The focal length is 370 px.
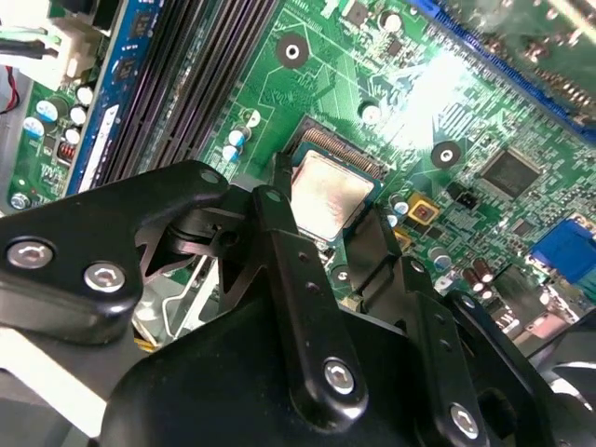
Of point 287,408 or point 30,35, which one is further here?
point 30,35

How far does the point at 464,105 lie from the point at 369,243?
67 millimetres

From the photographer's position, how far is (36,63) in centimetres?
11.6

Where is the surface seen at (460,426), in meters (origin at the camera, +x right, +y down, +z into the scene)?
(0.030, 0.037, 0.066)

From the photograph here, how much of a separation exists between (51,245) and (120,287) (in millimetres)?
14

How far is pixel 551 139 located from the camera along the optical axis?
0.152m

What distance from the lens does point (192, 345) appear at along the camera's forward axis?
0.206 feet

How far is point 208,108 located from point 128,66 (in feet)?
0.108

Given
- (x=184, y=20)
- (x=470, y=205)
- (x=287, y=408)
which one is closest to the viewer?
(x=287, y=408)

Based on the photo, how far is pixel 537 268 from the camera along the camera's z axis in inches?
7.16

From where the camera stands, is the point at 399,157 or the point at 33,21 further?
the point at 399,157

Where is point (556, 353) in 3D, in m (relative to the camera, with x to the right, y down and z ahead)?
(0.097, 0.050, 0.137)

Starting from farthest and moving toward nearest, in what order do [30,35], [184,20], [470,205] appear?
[470,205] > [184,20] > [30,35]

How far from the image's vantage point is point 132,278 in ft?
0.216

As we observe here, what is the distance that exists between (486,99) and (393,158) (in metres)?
0.042

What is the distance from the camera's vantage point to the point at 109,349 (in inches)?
2.48

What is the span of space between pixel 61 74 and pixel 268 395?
123mm

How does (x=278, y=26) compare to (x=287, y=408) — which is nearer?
(x=287, y=408)

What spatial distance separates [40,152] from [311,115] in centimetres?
11.8

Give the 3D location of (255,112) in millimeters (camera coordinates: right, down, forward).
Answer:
(-17, -44, 149)

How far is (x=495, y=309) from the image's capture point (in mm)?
194

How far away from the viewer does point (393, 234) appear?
141 mm

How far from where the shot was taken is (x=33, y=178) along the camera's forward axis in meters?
0.165
